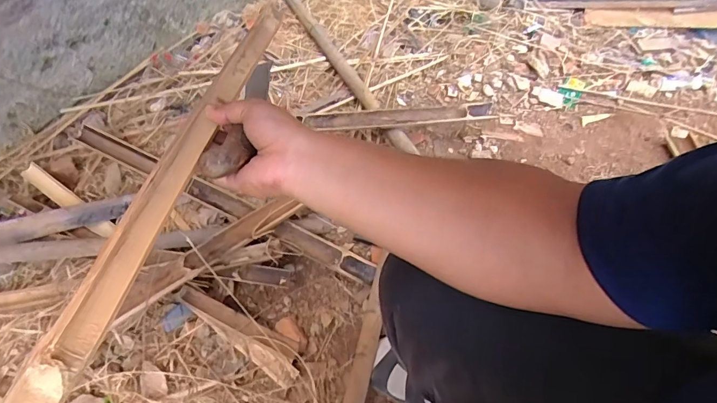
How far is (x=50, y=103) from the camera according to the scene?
1.244 metres

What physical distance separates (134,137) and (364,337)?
82.3cm

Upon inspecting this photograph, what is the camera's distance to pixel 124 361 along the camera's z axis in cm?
78.0

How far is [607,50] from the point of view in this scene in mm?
1563

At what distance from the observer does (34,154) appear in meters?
1.117

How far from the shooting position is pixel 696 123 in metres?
1.361

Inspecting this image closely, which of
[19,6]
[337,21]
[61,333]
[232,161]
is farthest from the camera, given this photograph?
[337,21]

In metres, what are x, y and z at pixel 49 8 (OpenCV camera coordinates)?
(-0.893, -0.556, 1.150)

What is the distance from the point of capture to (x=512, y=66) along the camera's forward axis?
1.448 meters

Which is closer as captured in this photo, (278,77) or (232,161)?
(232,161)

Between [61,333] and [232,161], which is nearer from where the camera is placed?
[61,333]

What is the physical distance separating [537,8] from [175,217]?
1.618 m

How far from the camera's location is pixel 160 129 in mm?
1134

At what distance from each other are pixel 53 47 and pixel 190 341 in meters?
1.015

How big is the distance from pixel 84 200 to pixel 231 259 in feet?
1.415

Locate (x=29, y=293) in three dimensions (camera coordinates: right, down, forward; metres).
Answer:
(-0.646, 0.181, 0.802)

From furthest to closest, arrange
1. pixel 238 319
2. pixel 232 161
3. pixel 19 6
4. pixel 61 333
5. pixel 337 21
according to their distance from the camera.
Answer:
pixel 337 21
pixel 19 6
pixel 238 319
pixel 232 161
pixel 61 333

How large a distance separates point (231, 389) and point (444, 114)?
82.9cm

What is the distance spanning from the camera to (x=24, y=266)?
2.811ft

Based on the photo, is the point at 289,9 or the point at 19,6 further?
the point at 289,9

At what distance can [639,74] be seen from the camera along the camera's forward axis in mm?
1494

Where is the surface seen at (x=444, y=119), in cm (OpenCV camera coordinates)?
(22.9, -22.4, 115.2)

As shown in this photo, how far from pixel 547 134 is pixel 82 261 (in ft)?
4.090
